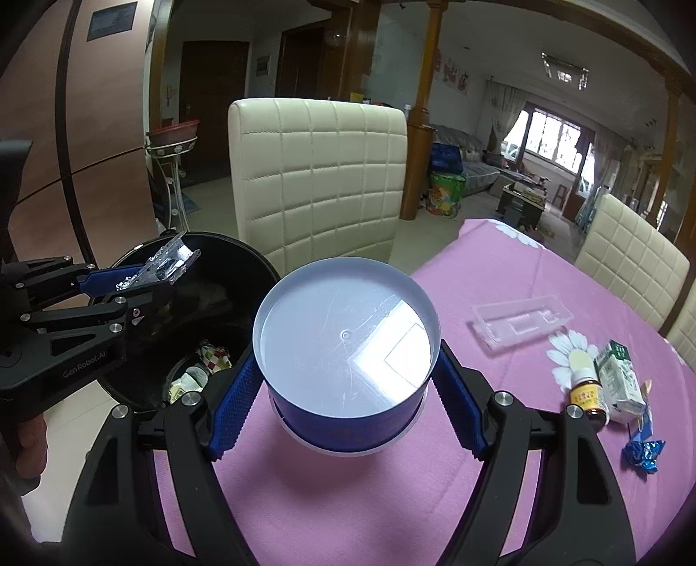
### Let me know the depth of the blue paper cup @ [343, 343]. Say it as you would aloud.
Nine centimetres.

### Quick one: depth of the bin @ [244, 261]? Say it as you would aloud.
Thirty centimetres.

### Is the pink tablecloth @ [348, 500] more remote from the camera than point [145, 177]? (Y/N)
N.

### Find the distance between point [222, 160] and the camera. Say it as you would aloud.
Three hundred forty centimetres.

### How far do you reckon the bin @ [244, 261] is from point [461, 69]? Say it as you would aloud.
Four hundred ninety-seven centimetres.

